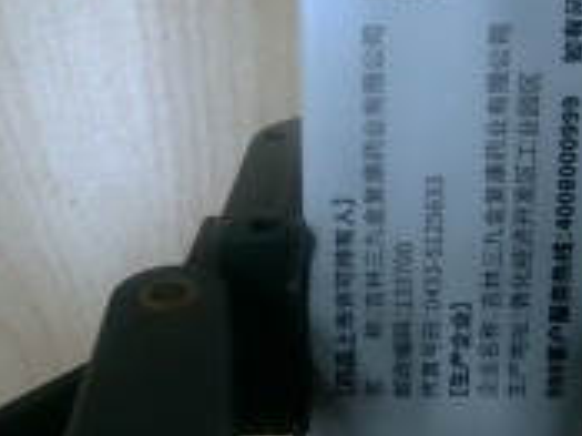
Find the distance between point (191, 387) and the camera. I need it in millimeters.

62 mm

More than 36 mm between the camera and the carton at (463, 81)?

yes

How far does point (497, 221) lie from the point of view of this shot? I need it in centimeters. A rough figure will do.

7 cm

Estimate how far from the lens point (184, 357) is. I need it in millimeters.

66 mm

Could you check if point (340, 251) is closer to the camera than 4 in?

yes

